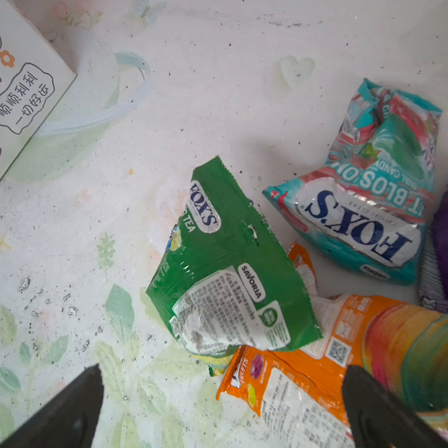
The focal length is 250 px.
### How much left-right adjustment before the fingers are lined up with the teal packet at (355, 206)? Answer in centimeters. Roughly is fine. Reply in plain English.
To be in line with the teal packet at (355, 206), the fingertips should slide 9 centimeters to the right.

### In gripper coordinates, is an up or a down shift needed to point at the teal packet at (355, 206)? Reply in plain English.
In the gripper's own frame, pointing straight at the teal packet at (355, 206) requires the gripper to move up.

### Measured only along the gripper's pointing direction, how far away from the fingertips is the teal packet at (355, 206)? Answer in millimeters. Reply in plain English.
Projected onto the approach axis, the distance from the fingertips to the teal packet at (355, 206) comes to 89 millimeters.

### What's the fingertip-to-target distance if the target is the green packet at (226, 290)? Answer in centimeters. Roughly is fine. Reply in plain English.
The distance from the fingertips to the green packet at (226, 290) is 5 centimeters.

